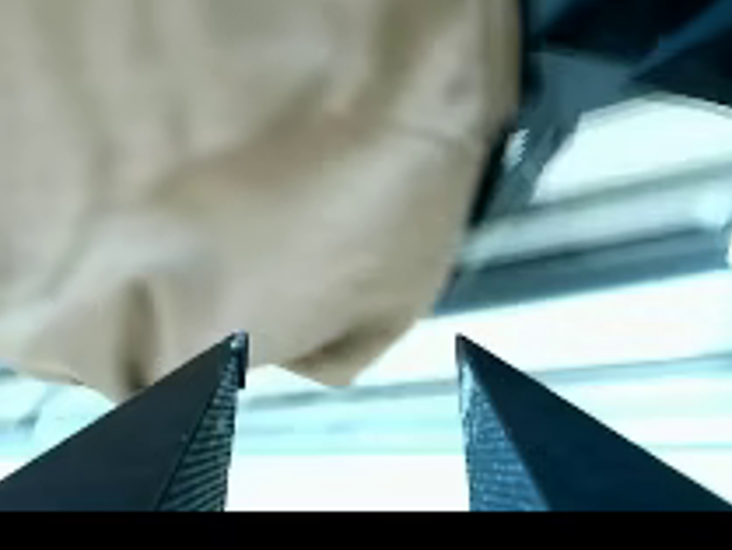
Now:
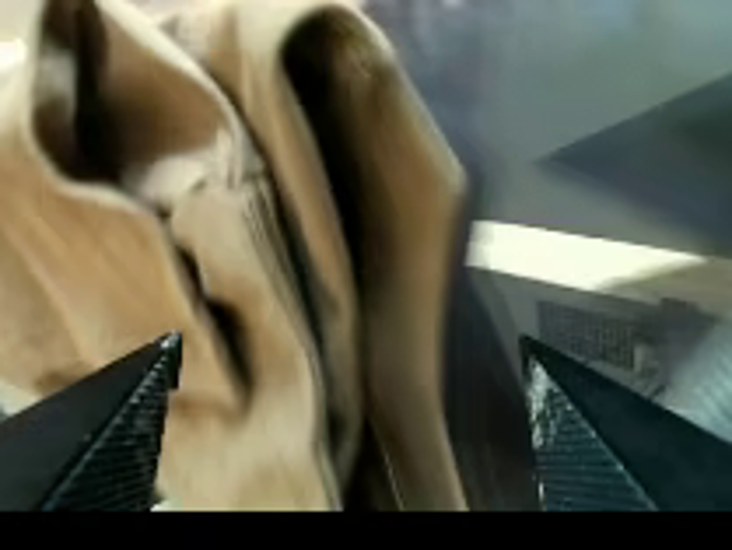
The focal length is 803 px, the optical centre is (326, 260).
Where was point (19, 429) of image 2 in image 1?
on the gripper
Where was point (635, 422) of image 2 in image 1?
on the gripper
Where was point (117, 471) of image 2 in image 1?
on the gripper
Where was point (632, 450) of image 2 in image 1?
on the gripper
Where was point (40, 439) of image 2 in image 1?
on the gripper
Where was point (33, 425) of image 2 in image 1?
on the gripper
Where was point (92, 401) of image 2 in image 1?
on the gripper
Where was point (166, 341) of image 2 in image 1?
on the gripper
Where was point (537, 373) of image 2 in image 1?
on the gripper
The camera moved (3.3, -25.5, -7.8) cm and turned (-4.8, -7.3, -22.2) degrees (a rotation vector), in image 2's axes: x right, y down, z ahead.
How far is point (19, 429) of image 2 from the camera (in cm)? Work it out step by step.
Same point in image 1: it moves with the camera, so can't triangulate
Estimated depth ≈ 11.9 cm
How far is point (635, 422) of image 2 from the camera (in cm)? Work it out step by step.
Same point in image 1: it moves with the camera, so can't triangulate
Estimated depth ≈ 12.5 cm
